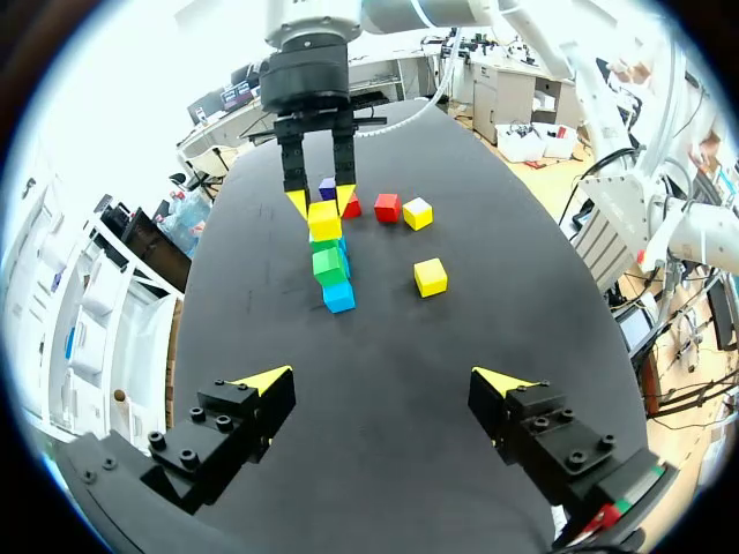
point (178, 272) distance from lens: 137.9 cm
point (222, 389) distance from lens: 7.1 cm
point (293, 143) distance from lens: 20.1 cm
